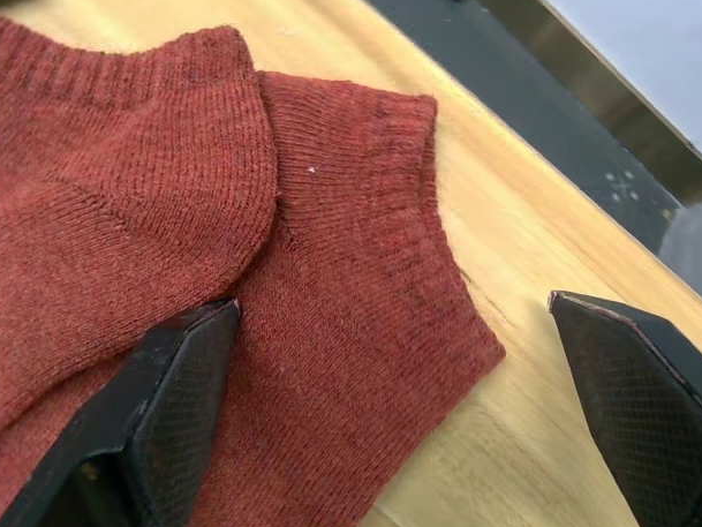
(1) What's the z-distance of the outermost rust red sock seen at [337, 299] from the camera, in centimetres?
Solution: Estimated at 10.4cm.
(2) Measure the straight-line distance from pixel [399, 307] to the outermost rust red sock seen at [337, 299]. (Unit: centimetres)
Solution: roughly 1.5cm
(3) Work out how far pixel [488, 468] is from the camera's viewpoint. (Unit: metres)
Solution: Close to 0.103m.
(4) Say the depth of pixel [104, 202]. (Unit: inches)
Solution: About 3.7in from the camera.
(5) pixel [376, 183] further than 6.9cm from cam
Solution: Yep
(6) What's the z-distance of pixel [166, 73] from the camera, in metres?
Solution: It's 0.113m away.
